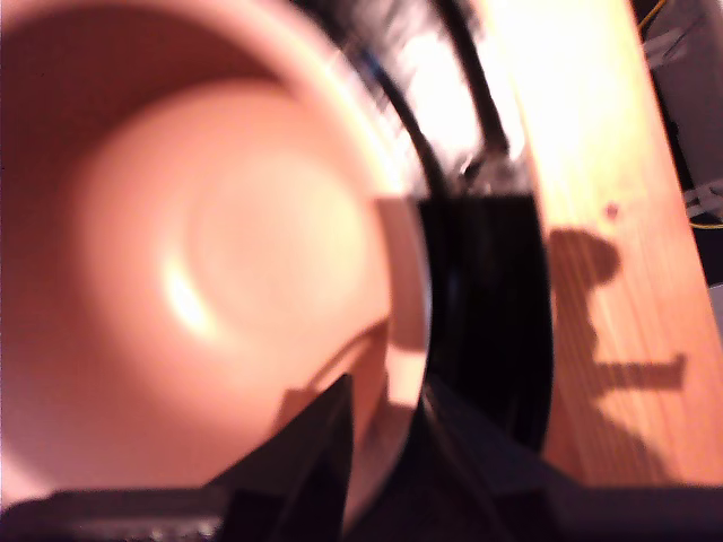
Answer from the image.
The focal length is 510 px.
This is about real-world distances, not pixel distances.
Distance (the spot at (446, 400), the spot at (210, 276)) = 4.3 inches
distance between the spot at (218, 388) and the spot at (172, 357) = 0.8 inches
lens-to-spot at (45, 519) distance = 2.2 inches
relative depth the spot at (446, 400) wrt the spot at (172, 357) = -2.9 inches
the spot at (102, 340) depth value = 7.1 inches
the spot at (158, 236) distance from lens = 7.2 inches
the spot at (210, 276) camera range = 7.3 inches
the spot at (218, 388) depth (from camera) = 7.2 inches
